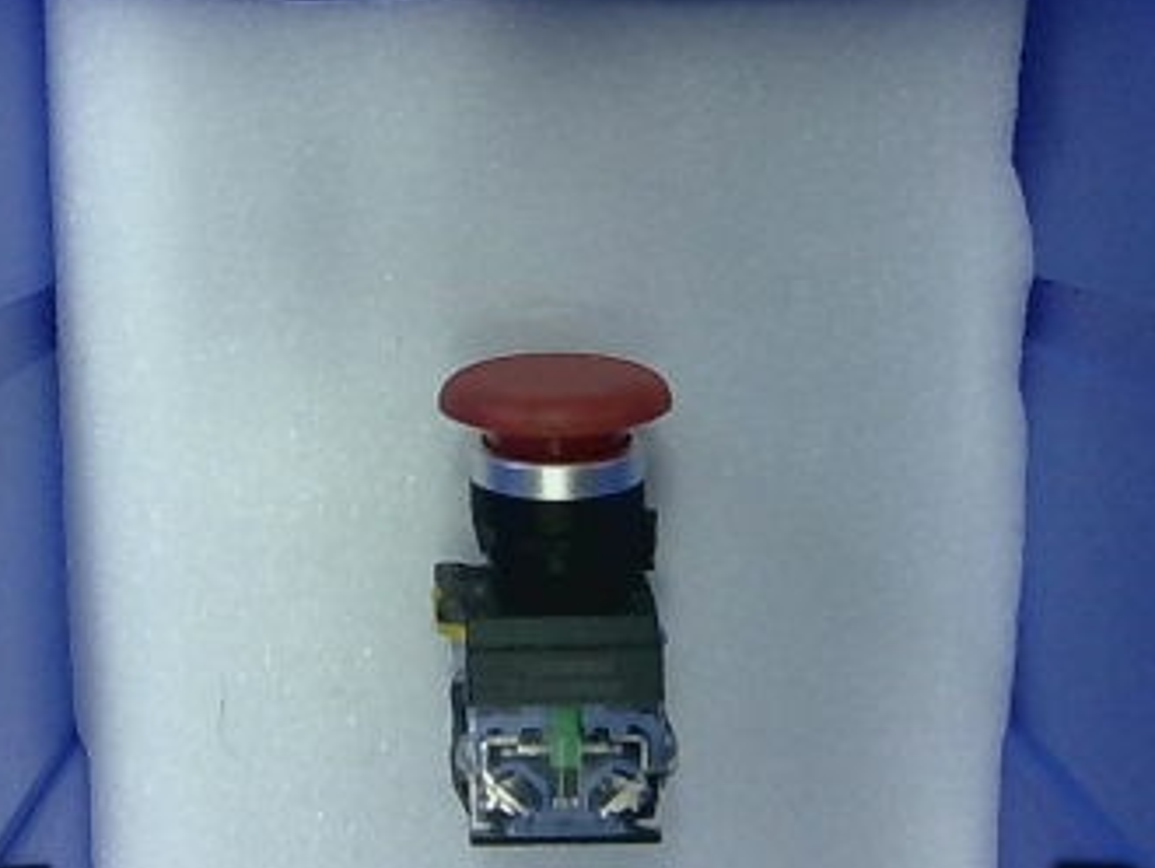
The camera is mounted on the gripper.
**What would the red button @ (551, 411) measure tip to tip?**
around 3.6 cm

